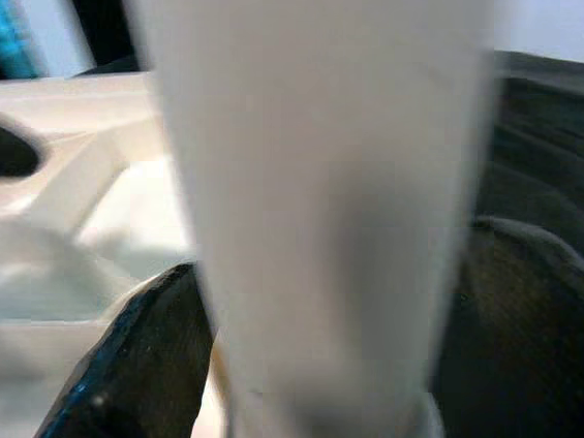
Depth to pixel (558, 279), please. I need it in cm.
~6.7 cm
Find the depth of pixel (18, 261). I need it in cm.
~19.0 cm
Depth to pixel (88, 206), please. I need it in cm.
~23.5 cm
